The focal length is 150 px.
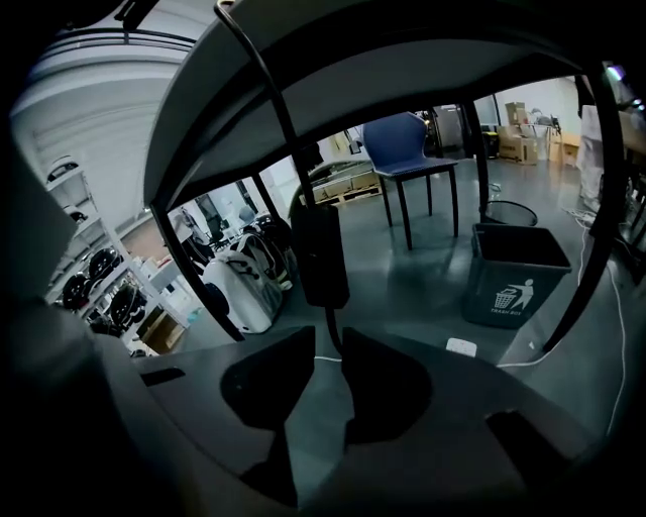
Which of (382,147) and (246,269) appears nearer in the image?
(246,269)

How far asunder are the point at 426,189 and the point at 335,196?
1.195 metres

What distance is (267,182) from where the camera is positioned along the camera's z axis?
3097 mm

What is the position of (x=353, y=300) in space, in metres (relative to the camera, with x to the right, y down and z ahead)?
(0.119, 0.213, 0.679)

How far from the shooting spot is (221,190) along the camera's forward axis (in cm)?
389.1

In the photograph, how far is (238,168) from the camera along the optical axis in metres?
0.564

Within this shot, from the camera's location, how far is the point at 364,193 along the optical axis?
6.421ft

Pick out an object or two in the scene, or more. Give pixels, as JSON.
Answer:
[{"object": "cord switch", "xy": [320, 255]}]

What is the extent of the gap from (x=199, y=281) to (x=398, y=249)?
0.955 metres

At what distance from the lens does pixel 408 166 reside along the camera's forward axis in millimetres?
714

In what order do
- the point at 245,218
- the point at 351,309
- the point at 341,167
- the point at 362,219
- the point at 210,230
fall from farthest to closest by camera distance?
the point at 210,230, the point at 245,218, the point at 341,167, the point at 362,219, the point at 351,309

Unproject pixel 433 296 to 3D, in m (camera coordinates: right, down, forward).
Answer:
(0.422, 0.169, 0.529)

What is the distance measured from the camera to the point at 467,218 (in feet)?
2.682

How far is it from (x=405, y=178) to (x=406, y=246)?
0.386 m

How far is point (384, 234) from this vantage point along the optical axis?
1035mm

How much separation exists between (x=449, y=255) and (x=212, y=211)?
5.792 meters

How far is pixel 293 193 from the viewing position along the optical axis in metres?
3.068

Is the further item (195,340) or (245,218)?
(245,218)
